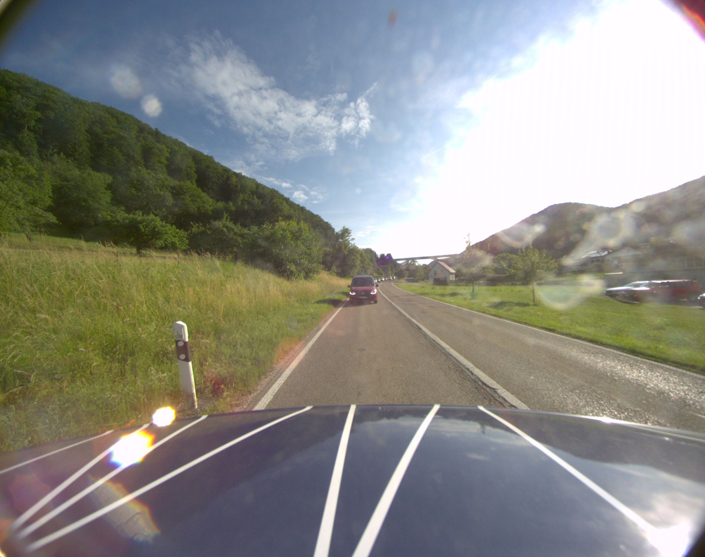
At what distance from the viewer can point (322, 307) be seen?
42.9ft

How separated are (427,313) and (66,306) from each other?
1118 centimetres

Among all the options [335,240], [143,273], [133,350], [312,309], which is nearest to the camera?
[133,350]

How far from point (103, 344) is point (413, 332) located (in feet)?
22.8

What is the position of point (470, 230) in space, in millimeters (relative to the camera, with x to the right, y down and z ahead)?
(13493, -5868, 28736)

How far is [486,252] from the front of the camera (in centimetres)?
2627

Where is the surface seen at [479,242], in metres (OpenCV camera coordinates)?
(13.83, -4.22, 27.14)

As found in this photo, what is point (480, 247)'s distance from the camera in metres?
27.3

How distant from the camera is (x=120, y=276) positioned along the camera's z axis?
745 cm

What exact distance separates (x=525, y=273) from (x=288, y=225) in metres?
20.1

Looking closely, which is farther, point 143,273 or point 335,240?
point 335,240

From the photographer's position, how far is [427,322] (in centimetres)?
893

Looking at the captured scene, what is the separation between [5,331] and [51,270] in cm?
252

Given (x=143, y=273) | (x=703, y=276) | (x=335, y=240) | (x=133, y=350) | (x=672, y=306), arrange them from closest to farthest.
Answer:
(x=133, y=350) < (x=143, y=273) < (x=672, y=306) < (x=703, y=276) < (x=335, y=240)

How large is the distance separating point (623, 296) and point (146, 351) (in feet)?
103

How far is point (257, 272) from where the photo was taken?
17401 millimetres

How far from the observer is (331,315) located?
1154 cm

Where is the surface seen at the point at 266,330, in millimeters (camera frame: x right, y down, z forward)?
(-2473, 1391, 7006)

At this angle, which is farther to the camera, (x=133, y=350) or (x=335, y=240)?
(x=335, y=240)

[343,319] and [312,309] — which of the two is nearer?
[343,319]

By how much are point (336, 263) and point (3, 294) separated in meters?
58.2

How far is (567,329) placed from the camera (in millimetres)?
8435

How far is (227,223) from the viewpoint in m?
37.5
